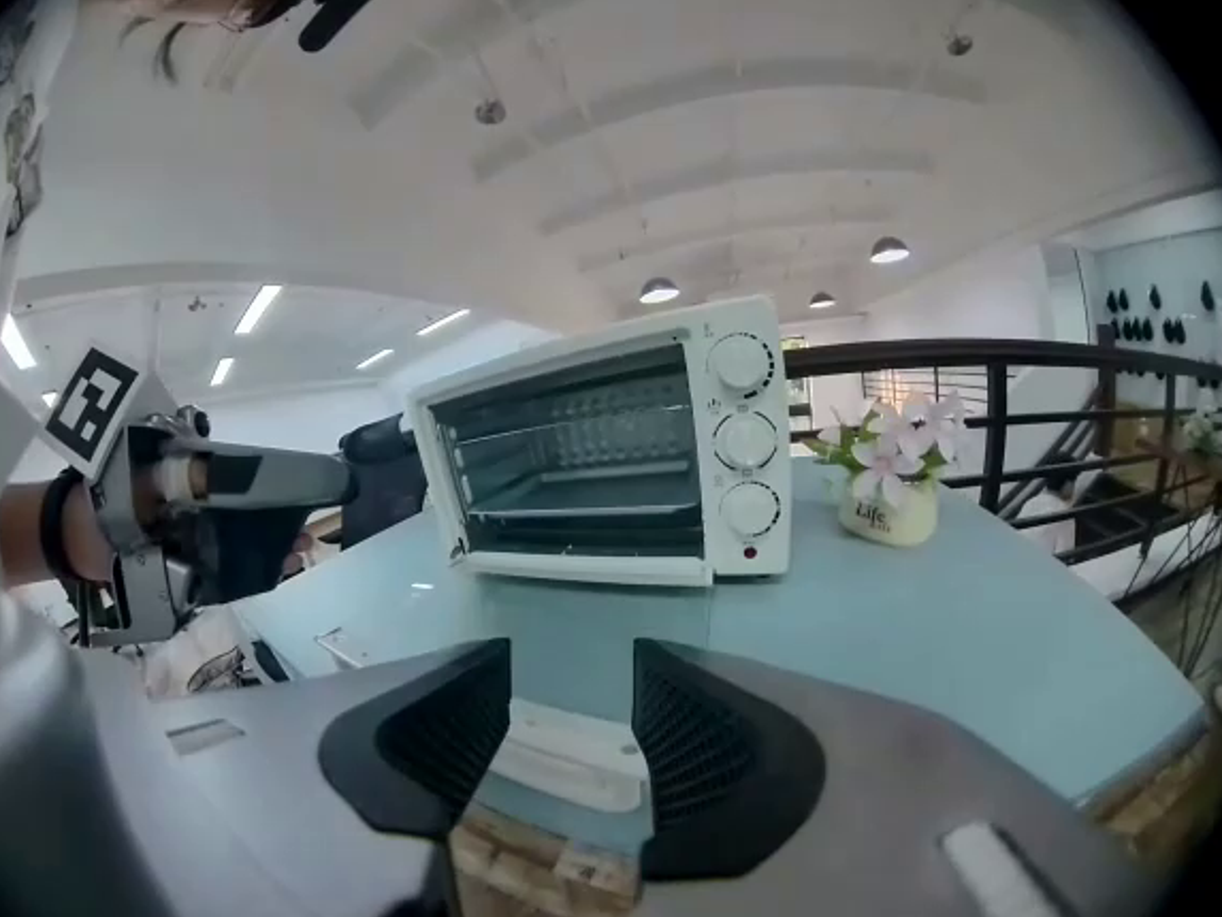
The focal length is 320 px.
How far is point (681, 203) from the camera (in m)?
3.160
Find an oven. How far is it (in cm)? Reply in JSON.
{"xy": [606, 446], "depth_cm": 57.0}
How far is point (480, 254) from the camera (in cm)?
302.2
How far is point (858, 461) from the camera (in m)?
0.258
